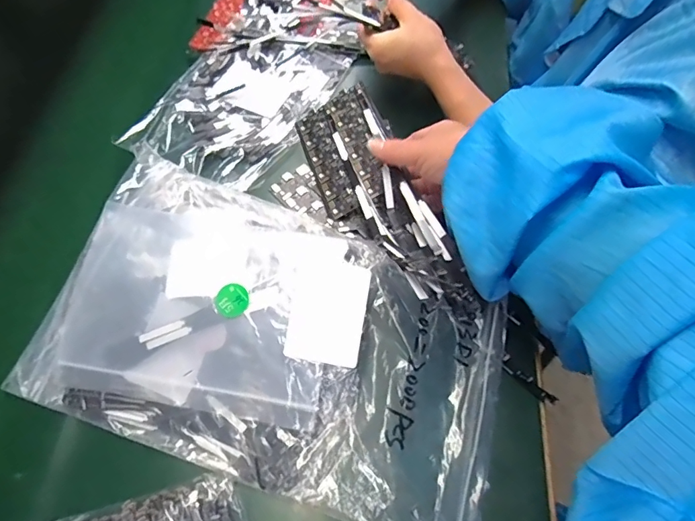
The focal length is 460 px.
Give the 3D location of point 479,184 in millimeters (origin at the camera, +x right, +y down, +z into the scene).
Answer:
(87, -50, 317)

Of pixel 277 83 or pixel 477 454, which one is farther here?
pixel 277 83

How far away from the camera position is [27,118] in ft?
1.683

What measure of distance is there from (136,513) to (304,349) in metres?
0.152

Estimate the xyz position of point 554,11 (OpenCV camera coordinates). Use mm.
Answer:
(198, -238, 471)

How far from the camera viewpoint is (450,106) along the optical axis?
430 millimetres

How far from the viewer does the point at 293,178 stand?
0.451 m

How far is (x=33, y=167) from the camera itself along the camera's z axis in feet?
1.639

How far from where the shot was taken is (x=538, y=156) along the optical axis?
281mm

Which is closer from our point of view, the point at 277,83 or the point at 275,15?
the point at 277,83

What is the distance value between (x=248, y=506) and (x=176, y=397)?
0.300 ft

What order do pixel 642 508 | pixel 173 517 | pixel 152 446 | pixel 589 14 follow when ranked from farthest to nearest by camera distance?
pixel 589 14 > pixel 152 446 > pixel 173 517 > pixel 642 508

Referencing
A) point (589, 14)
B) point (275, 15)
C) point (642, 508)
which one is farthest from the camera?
point (275, 15)

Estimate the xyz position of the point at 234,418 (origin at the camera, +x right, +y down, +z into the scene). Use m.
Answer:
(-0.082, 0.115, 0.323)

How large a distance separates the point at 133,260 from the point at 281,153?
18.4cm

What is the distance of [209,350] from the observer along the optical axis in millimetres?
329

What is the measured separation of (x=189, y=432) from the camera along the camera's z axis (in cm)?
32.2

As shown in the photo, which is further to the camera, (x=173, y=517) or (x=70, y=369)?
(x=70, y=369)

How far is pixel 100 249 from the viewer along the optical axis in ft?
1.184

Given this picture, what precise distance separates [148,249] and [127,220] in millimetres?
32

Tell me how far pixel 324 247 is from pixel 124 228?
165 millimetres

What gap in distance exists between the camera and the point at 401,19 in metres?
0.450

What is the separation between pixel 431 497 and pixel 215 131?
385 mm
